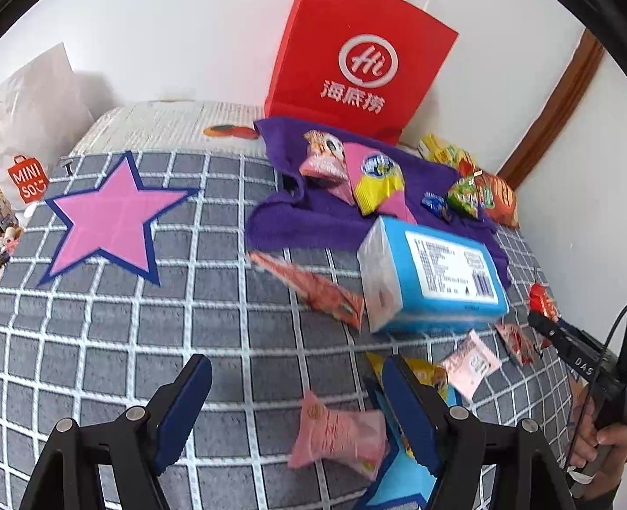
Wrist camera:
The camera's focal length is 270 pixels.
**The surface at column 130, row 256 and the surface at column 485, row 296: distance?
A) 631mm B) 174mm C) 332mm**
C

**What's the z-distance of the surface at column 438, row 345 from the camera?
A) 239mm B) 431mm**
A

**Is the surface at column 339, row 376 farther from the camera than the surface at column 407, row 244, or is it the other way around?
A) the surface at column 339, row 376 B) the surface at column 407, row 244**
B

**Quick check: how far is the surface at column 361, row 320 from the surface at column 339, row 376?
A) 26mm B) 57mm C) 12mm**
B

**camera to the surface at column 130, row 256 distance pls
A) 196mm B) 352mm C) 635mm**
A

